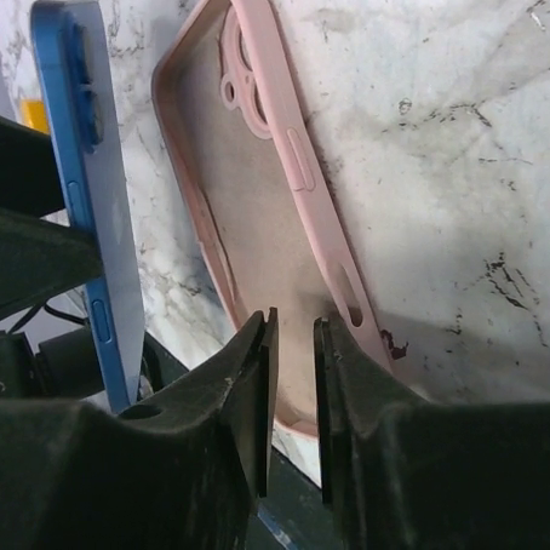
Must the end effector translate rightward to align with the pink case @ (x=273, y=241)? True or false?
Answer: False
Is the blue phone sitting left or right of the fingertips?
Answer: Left
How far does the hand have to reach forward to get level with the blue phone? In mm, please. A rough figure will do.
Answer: 46 mm
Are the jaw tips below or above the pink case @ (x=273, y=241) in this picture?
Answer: Below
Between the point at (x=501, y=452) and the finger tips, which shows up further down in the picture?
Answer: The point at (x=501, y=452)
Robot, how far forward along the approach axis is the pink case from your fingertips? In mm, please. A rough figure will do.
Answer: 33 mm
